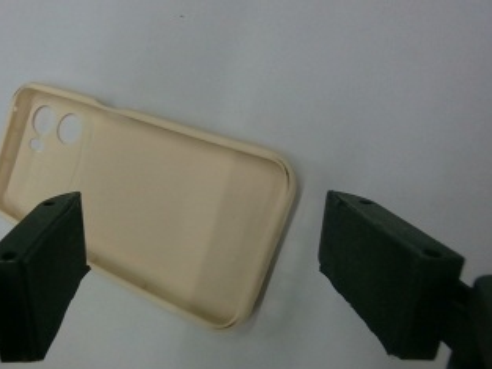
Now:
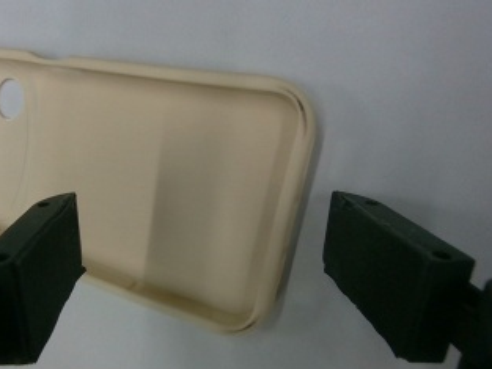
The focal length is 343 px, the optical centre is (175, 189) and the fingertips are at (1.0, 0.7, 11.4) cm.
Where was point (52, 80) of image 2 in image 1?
[107, 122]
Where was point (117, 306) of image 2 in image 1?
[128, 302]
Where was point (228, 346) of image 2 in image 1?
[212, 342]
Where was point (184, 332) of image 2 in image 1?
[179, 328]
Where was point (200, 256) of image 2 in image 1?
[199, 266]
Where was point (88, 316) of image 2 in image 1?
[103, 308]
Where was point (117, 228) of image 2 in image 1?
[138, 238]
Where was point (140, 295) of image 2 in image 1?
[150, 294]
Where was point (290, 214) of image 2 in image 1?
[271, 245]
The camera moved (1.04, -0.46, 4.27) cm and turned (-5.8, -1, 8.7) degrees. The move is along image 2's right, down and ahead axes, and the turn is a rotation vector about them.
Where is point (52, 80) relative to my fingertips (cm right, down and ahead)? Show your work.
Same point in image 1: (107, 122)
Lens distortion: small
With the camera's turn undone = (107, 122) rotated by (5.8, 1, -8.7) degrees = (99, 97)
Parallax in x = 99 - 52 = 47 px
Pixels from centre = 99 - 175 = -76 px
Depth = (focal length * move right - pixels from centre * move ahead) / parallax = (343 * 1.04 - (-76) * 4.27) / 47 = (356.72 - (-324.52)) / 47 = 681.24 / 47 = 14.5 cm
Right of the camera = (x - centre x) * depth / focal length = (52 - 175) * 14.5 / 343 = -5.2 cm
Down from the camera = (y - centre y) * depth / focal length = (80 - 189) * 14.5 / 343 = -4.6 cm
Offset = (right, down, depth) - fingertips = (-5.2, -4.6, 14.5) - (1.0, 0.7, 11.4) = (-6.2, -5.3, 3.1) cm
If I closed now, would that point be between the fingertips? no
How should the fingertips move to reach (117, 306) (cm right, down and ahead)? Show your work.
Same point in image 1: (128, 302)
Lens distortion: small
With the camera's turn undone = (128, 302) rotated by (5.8, 1, -8.7) degrees = (150, 270)
Parallax in y = 270 - 306 = -36 px
Pixels from centre = 270 - 189 = 81 px
Depth = (focal length * move down - pixels from centre * move ahead) / parallax = (343 * (-0.46) - 81 * 4.27) / (-36) = (-157.78 - 345.87) / (-36) = -503.65 / (-36) = 14.0 cm
Right of the camera = (x - centre x) * depth / focal length = (117 - 175) * 14.0 / 343 = -2.4 cm
Down from the camera = (y - centre y) * depth / focal length = (306 - 189) * 14.0 / 343 = 4.8 cm
Offset = (right, down, depth) - fingertips = (-2.4, 4.8, 14.0) - (1.0, 0.7, 11.4) = (-3.4, 4.1, 2.6) cm
If I closed now, would that point be between the fingertips? no
